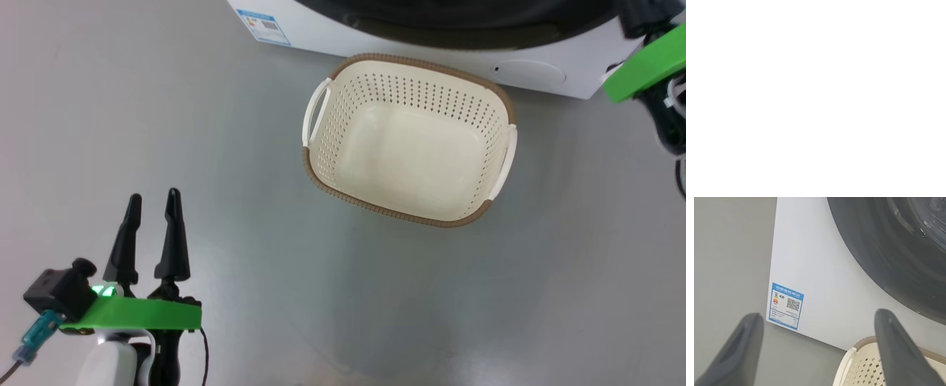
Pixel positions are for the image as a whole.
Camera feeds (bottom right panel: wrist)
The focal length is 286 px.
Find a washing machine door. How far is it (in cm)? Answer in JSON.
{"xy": [863, 239], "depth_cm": 41.1}
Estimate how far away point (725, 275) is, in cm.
73.7
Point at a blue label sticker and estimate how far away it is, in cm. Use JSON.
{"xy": [786, 305], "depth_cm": 57.9}
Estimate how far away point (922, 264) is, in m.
0.41
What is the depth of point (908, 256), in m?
0.41
